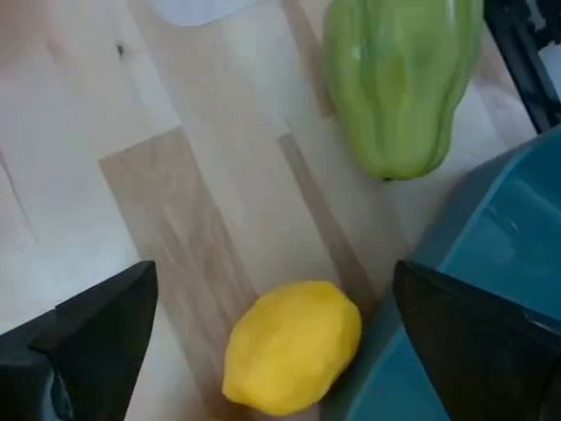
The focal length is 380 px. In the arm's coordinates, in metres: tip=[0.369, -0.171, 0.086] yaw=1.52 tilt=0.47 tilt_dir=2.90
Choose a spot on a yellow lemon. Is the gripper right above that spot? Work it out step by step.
Yellow lemon: at (290, 346)
Spot straight below the gripper: (244, 270)
Error right in the image: about 0.014 m
Error up in the image: about -0.029 m
Image right, in the arm's axes = (cos(yaw), sin(yaw)) = (cos(1.52), sin(1.52)) = (0.051, 0.999)
Image up, in the arm's axes = (-sin(yaw), cos(yaw)) = (-0.999, 0.051)
Move = error right * image right + error up * image up = 0.014 * (0.051, 0.999) + (-0.029) * (-0.999, 0.051) = (0.030, 0.013) m
Goal = tip + move = (0.369, -0.171) + (0.030, 0.013) = (0.399, -0.158) m
Distance to move = sqrt(0.030^2 + 0.013^2) = 0.033 m
Lined up (within 0.02 m)? 0.033 >= 0.02, so no
